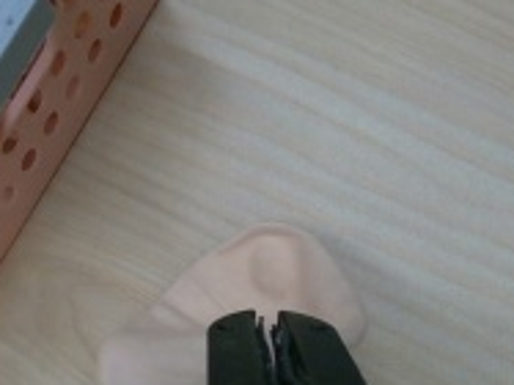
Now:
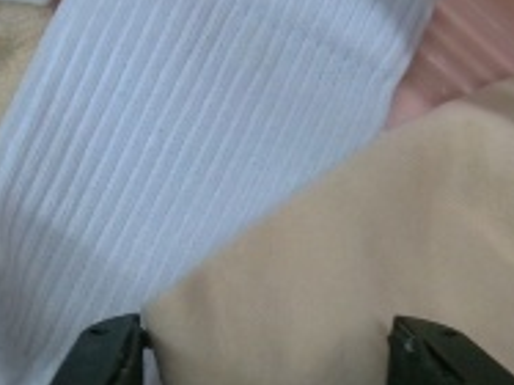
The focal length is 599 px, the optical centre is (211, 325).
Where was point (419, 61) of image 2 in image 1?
out of view
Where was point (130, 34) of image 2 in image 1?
out of view
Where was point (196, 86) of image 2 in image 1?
out of view
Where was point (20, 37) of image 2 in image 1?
out of view
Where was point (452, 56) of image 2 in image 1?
out of view
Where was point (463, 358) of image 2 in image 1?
on the gripper
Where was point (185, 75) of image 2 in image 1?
out of view
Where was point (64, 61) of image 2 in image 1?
out of view
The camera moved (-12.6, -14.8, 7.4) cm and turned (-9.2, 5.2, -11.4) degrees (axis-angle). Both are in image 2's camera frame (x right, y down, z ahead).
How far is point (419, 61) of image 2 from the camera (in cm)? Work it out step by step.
In image 1: out of view, so can't triangulate
Depth ≈ 13.1 cm
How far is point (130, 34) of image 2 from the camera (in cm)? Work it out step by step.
In image 1: out of view, so can't triangulate
Depth ≈ 11.7 cm
